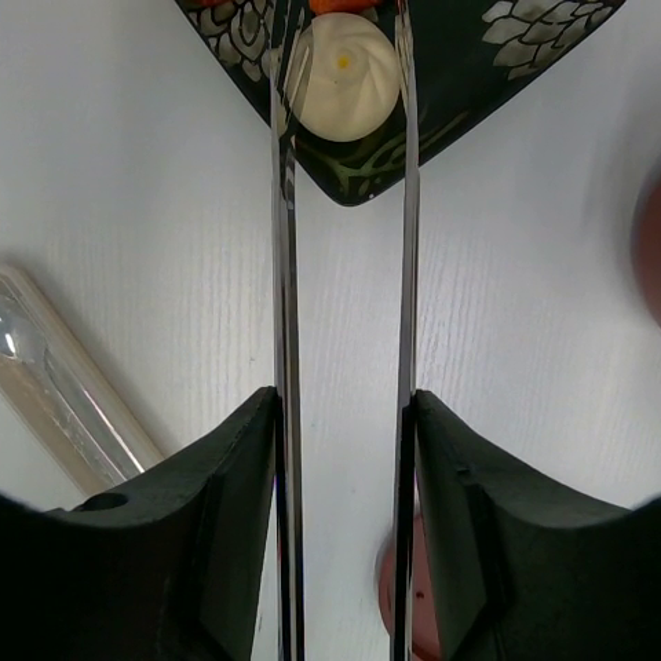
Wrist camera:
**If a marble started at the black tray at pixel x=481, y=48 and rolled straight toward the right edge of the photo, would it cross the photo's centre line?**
No.

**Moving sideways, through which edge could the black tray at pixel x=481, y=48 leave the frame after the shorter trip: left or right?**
Right.

